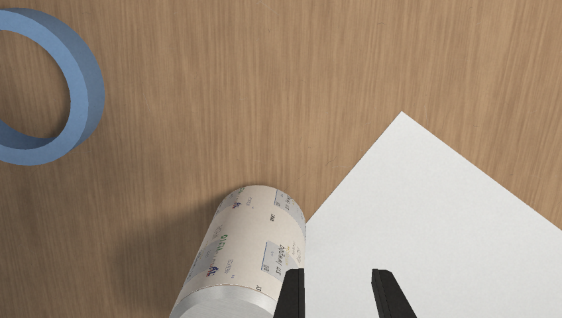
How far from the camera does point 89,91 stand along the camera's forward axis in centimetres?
28.8

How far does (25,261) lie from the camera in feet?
1.194

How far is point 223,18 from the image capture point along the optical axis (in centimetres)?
28.7

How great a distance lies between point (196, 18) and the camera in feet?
0.946

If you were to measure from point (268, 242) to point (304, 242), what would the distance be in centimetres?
5.2

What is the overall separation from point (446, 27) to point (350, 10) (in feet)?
0.191

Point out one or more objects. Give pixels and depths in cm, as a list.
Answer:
- can [244,256]: 23.6 cm

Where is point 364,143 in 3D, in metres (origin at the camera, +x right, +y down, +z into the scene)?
(0.055, -0.010, 0.309)

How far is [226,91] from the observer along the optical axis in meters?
0.303

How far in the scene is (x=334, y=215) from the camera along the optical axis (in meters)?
0.328

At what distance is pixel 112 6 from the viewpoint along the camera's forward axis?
289mm

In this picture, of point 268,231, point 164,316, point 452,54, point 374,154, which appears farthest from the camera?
point 164,316

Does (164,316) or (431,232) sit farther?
(164,316)

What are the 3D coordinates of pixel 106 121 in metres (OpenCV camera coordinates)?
(-0.120, -0.026, 0.317)

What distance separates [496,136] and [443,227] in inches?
2.85

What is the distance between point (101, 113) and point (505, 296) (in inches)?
12.49

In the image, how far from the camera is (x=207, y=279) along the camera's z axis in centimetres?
22.2

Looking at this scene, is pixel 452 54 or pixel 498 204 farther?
pixel 498 204
